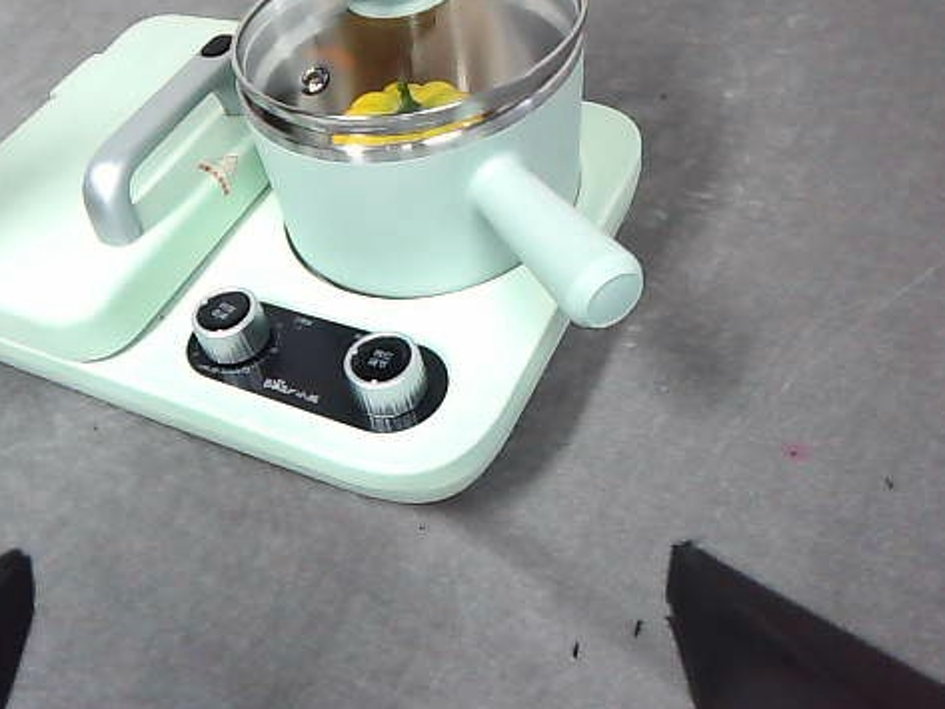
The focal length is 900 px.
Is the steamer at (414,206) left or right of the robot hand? Right.
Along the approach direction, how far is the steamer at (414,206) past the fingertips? About 274 mm.
